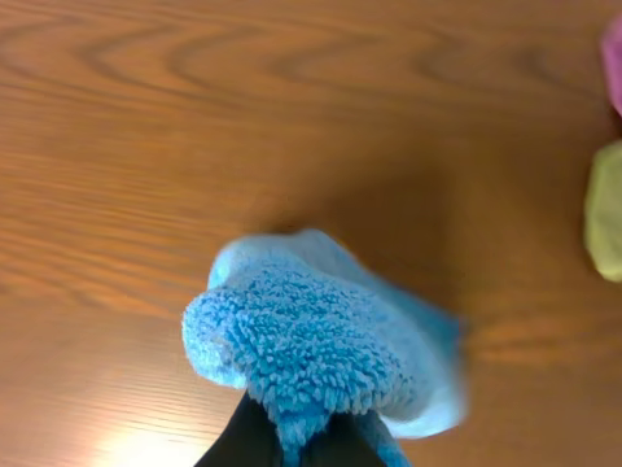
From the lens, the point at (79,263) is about 373 millimetres away.
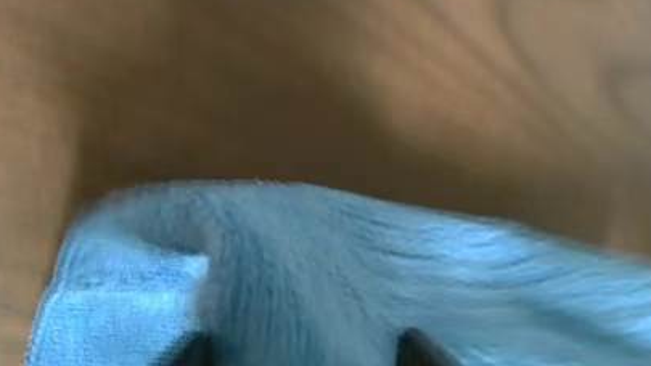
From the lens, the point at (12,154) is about 146 millimetres away.
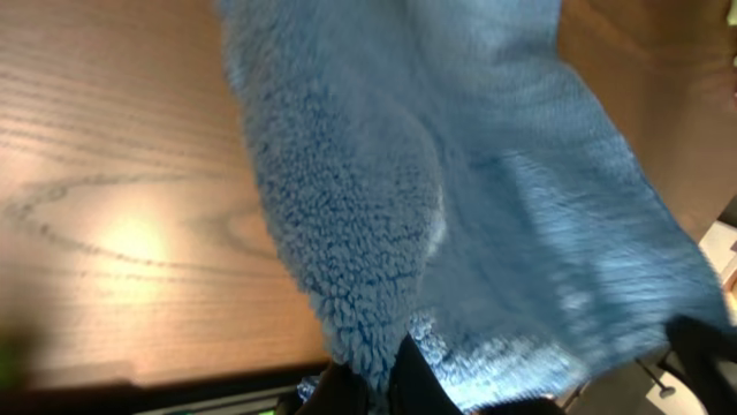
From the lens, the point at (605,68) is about 376 millimetres away.
